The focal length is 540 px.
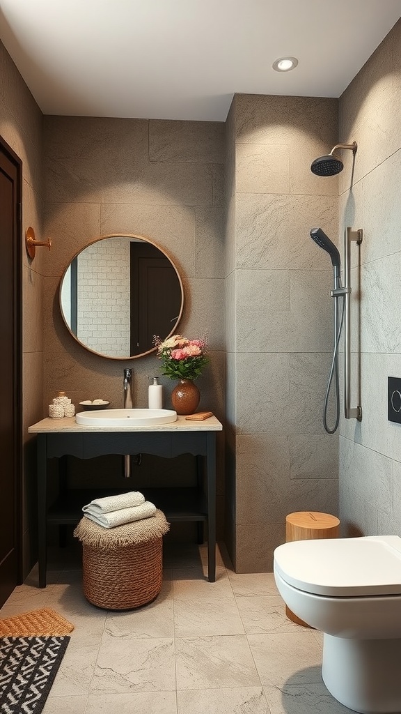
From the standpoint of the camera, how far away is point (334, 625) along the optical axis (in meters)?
1.69

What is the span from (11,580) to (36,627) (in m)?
0.41

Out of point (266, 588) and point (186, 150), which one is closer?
point (266, 588)

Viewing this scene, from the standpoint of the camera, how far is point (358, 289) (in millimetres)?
2672

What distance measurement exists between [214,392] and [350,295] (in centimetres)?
106

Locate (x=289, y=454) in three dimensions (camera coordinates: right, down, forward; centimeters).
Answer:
(48, 53, 295)

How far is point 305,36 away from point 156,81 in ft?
2.66

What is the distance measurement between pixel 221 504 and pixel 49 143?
2.39m

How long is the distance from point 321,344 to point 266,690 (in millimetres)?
1679

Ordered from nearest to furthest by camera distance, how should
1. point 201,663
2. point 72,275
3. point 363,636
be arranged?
point 363,636, point 201,663, point 72,275

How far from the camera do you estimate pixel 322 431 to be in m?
2.96

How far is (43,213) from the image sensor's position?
3.23 meters

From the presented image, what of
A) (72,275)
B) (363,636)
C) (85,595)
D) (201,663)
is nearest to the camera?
(363,636)

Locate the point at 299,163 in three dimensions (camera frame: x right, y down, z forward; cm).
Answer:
(54, -105, 296)

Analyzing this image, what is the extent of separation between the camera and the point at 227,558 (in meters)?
3.11

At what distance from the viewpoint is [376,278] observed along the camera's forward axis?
247 cm

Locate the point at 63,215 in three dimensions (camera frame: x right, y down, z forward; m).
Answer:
(-0.81, -0.84, 3.24)

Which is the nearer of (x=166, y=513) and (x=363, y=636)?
(x=363, y=636)

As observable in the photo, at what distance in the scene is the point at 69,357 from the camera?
326 centimetres

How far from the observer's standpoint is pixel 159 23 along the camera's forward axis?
2.32 metres

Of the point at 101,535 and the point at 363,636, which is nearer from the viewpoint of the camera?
the point at 363,636

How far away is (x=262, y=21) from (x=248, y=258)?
3.54 ft

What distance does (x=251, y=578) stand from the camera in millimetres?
2885
